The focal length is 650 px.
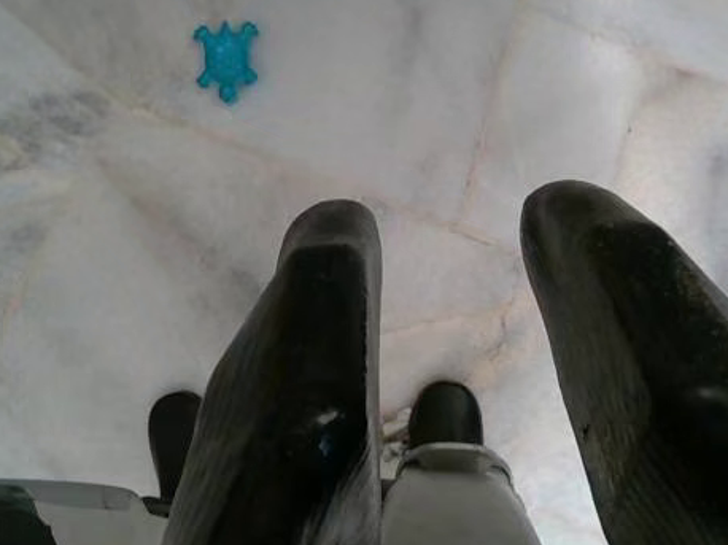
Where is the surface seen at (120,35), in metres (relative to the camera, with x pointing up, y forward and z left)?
(0.269, 0.721, 0.278)

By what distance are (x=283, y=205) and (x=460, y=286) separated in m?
0.20

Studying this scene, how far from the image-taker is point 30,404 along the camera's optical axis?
2.253 feet

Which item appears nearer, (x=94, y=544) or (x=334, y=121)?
(x=94, y=544)

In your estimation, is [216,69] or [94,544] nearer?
[94,544]

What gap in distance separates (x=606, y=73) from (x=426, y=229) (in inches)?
10.05

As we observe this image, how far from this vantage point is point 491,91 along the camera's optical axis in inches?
26.43

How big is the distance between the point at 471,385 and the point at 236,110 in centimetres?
38.5

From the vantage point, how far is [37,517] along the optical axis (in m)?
0.35

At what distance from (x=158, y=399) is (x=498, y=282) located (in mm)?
370

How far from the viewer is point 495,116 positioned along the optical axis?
0.67 meters

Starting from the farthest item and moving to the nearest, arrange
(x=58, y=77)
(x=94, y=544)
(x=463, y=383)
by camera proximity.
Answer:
1. (x=58, y=77)
2. (x=463, y=383)
3. (x=94, y=544)

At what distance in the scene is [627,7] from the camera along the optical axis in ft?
2.19

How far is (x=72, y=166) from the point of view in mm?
710

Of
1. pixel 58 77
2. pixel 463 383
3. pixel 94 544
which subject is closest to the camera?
pixel 94 544

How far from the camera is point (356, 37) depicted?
0.69m

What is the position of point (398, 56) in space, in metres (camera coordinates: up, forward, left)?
(0.235, 0.685, -0.037)

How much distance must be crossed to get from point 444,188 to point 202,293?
0.907ft

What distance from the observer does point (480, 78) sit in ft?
2.21

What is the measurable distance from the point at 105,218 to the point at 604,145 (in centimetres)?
53.9

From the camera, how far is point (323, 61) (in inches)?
27.23

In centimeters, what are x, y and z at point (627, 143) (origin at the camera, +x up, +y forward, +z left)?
(13.4, 65.3, -27.5)

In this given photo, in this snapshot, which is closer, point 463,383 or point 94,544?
point 94,544
